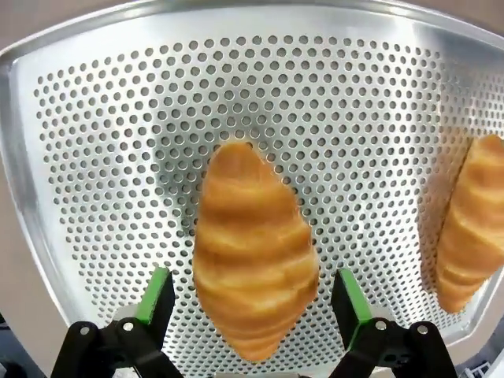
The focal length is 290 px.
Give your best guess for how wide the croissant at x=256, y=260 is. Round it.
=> 6 cm or so.
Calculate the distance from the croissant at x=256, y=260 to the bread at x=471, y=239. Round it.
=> ~14 cm
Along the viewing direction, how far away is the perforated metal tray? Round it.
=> About 14 cm from the camera.
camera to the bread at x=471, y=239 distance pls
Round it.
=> The bread at x=471, y=239 sits about 15 cm away.
